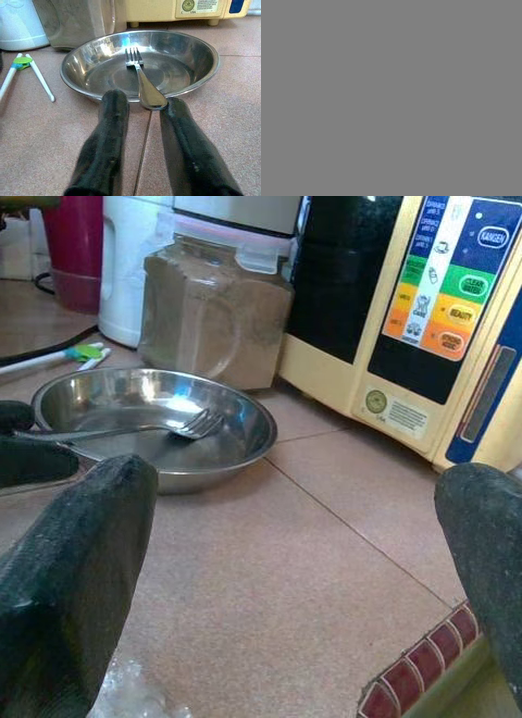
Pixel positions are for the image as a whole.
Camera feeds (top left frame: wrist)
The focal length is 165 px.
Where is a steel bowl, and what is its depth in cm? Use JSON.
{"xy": [77, 61], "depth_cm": 19.1}
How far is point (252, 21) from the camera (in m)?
0.321
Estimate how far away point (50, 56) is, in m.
0.269
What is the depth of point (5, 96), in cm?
18.8
